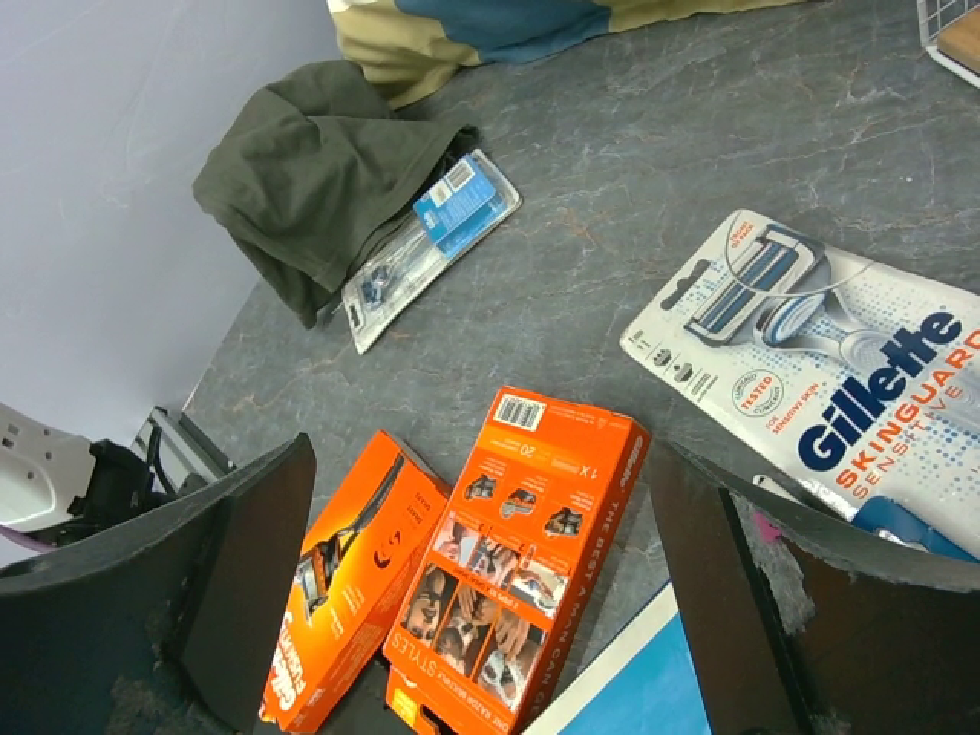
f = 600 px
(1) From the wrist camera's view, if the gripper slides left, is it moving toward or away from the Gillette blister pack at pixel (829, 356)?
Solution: Away from
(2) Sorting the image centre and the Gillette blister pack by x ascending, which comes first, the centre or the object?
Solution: The centre
